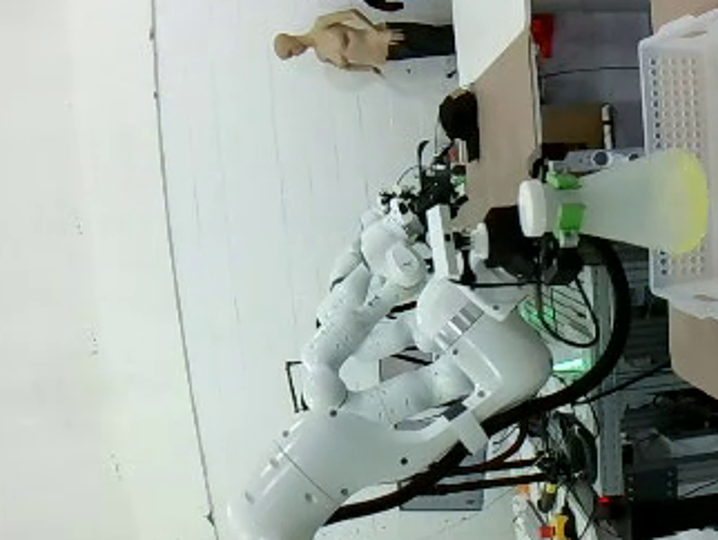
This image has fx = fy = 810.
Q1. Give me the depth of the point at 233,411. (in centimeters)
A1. 494.6 centimeters

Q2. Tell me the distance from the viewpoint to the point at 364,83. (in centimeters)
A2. 476.0 centimeters

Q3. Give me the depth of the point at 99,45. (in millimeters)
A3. 4703 millimeters

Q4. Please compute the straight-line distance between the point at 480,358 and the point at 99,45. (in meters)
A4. 4.440 meters

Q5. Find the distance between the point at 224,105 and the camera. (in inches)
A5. 188.2 inches

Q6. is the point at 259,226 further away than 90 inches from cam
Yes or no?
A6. yes

